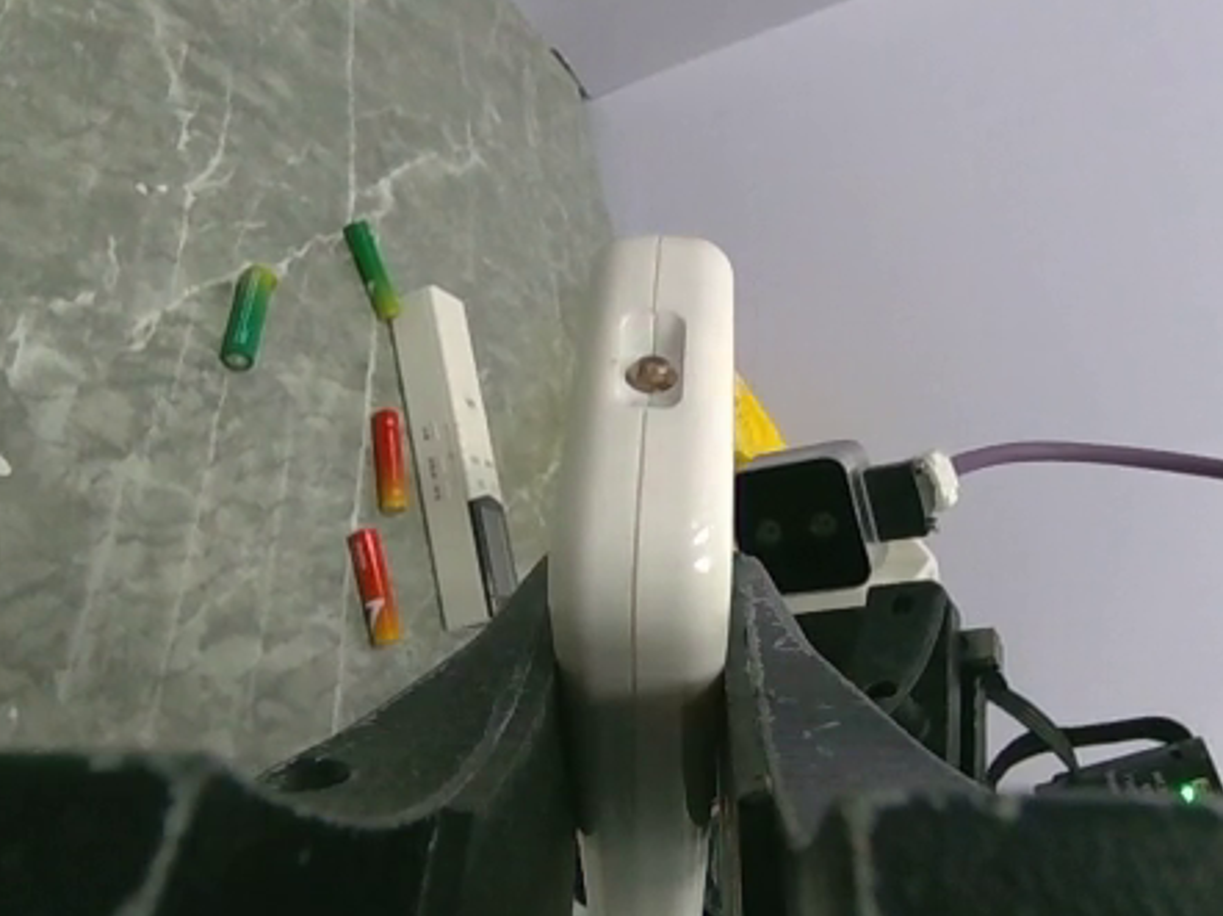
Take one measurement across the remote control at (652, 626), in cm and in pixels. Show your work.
Actual size ≈ 1.5 cm
Edge pixels: (552, 618), (726, 632)
Size in pixels = √((726 - 552)² + (632 - 618)²) = 175 px
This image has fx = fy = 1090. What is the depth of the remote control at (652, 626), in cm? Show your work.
Depth = focal length × actual size / size in pixels = 1090 × 1.5 / 175 = 9.3 cm
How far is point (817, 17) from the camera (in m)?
0.927
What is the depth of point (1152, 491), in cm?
78.2
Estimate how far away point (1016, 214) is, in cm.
84.7
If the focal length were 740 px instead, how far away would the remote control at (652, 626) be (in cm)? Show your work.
Depth = focal length × actual size / size in pixels = 740 × 1.5 / 175 = 6.3 cm
